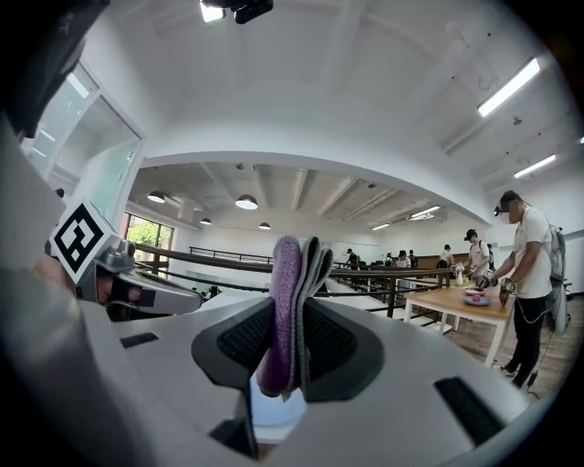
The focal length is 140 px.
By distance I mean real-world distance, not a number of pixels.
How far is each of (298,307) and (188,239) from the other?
26.291ft

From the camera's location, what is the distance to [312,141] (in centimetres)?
148.9

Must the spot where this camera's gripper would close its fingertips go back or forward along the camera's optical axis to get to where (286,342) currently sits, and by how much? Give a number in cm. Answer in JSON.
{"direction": "back", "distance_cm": 1.9}

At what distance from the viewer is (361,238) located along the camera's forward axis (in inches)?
248.35

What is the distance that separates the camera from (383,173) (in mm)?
1488

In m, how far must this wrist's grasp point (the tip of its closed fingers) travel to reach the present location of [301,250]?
0.042

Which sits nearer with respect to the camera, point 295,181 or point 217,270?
point 295,181

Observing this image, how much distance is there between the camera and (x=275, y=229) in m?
6.508

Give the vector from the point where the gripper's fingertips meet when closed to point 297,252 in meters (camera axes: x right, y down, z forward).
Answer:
(0.011, -0.036, 0.010)

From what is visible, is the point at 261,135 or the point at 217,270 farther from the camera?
the point at 217,270

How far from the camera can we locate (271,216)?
666.0 cm

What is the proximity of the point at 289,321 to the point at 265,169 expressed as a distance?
184.51 inches

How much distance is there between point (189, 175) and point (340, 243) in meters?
7.012

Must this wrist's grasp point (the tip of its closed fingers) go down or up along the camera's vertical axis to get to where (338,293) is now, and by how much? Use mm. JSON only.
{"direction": "down", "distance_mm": 551}

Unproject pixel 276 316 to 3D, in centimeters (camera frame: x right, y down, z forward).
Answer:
(-1.3, 6.6, 9.8)

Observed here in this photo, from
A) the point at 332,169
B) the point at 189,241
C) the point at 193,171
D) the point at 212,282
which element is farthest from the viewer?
the point at 189,241

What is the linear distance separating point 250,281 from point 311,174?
5498 mm

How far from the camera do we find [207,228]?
6.364 m

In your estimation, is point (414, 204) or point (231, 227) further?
point (231, 227)

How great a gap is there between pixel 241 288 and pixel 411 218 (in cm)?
605.9

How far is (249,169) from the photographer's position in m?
4.060

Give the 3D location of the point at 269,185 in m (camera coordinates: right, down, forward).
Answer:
(-0.874, -1.822, 5.183)

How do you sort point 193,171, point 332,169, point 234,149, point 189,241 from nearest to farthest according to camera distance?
point 234,149, point 332,169, point 193,171, point 189,241

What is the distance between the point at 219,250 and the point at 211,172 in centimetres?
366.7

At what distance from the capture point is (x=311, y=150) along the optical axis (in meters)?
1.458

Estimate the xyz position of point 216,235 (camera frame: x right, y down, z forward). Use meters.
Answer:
(-3.714, 0.170, 6.319)

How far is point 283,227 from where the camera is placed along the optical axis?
655.4cm
